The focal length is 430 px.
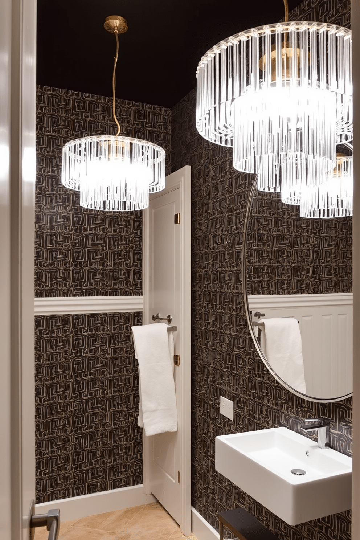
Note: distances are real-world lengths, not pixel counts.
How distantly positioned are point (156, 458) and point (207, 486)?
1.84 feet

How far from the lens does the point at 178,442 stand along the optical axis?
284cm

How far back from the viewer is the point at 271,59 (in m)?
1.09

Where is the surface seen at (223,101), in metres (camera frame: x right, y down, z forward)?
(0.11, -0.45, 1.15)

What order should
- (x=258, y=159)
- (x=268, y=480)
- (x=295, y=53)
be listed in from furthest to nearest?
(x=268, y=480) → (x=258, y=159) → (x=295, y=53)

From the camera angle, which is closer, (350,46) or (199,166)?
(350,46)

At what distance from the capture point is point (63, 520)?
2.90 meters

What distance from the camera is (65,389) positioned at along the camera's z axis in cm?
291

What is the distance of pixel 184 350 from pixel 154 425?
1.70 ft

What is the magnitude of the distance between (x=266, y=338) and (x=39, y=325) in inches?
60.9

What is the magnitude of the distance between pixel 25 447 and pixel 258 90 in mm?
951

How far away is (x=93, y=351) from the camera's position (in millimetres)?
2988

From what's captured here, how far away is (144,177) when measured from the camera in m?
2.04

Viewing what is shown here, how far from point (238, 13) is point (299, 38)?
3.99 feet

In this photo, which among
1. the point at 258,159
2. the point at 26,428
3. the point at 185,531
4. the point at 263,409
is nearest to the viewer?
the point at 26,428

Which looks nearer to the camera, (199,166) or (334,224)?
(334,224)

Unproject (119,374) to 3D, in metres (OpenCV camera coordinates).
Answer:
(-0.43, 0.74, 3.06)

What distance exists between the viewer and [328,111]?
111 cm

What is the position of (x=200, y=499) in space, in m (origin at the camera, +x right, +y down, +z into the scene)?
(0.13, 1.43, 2.71)

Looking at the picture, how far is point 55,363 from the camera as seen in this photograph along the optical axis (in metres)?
2.88

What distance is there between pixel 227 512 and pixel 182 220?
167 cm

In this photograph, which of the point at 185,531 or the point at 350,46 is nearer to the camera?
the point at 350,46

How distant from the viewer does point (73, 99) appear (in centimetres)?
295
